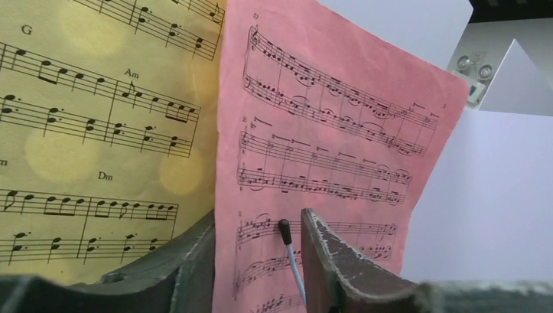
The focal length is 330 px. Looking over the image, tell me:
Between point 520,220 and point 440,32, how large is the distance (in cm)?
44.4

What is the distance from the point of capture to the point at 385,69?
185 mm

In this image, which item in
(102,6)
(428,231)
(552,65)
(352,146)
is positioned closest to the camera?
(102,6)

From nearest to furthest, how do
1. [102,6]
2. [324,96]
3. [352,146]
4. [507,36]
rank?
[102,6], [324,96], [352,146], [507,36]

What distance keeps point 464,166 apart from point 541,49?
1.779 meters

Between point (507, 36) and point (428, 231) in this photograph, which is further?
point (507, 36)

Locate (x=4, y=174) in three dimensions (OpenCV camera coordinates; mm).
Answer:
(-82, 5, 99)

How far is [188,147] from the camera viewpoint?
5.43 inches

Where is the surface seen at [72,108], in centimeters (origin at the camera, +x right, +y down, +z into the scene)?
(-6.7, -1.6, 10.8)

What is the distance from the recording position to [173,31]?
12.7cm

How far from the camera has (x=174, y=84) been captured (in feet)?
0.427

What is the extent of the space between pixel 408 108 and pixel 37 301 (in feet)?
0.668

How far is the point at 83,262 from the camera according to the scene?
0.117 meters

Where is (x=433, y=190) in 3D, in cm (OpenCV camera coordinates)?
(36.6, 8.0, 76.2)

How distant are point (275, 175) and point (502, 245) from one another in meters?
0.661

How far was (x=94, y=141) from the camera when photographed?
0.114 m

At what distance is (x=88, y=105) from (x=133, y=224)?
0.154 ft

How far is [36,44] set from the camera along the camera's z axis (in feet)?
0.328

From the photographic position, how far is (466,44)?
228.0 centimetres

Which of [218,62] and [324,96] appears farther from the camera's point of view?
[324,96]

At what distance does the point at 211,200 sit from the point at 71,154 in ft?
0.194

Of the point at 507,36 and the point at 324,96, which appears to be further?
the point at 507,36

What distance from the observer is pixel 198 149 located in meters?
0.141
